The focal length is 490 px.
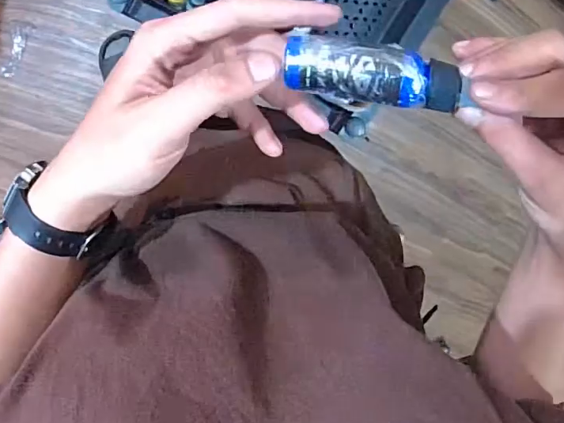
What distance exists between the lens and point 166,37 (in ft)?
0.696

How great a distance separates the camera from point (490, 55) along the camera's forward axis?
0.207 meters

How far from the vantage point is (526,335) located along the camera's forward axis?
31.4cm

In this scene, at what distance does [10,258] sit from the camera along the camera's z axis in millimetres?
257

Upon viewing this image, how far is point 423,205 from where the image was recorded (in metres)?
1.507

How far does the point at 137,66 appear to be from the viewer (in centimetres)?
21.3

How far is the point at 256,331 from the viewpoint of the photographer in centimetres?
23.2

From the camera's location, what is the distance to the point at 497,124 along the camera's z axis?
21.4 cm

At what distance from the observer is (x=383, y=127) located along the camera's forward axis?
1421 mm
